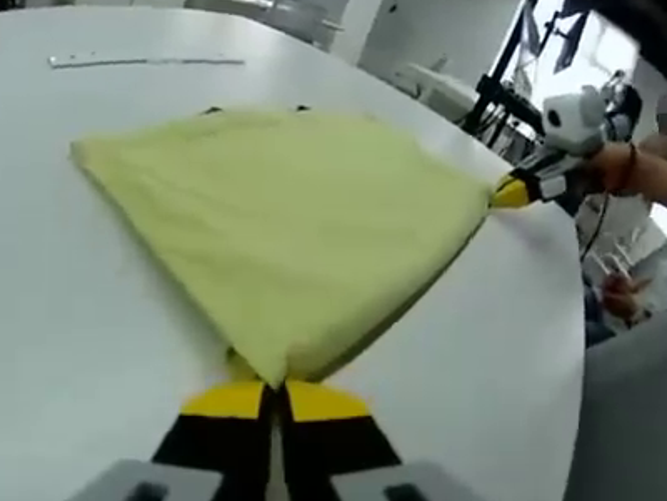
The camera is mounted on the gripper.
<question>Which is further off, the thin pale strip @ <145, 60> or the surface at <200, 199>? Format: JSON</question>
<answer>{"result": "thin pale strip @ <145, 60>"}</answer>
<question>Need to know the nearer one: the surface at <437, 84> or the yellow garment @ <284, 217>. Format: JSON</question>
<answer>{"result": "yellow garment @ <284, 217>"}</answer>
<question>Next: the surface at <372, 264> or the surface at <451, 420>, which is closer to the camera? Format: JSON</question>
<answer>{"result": "surface at <451, 420>"}</answer>
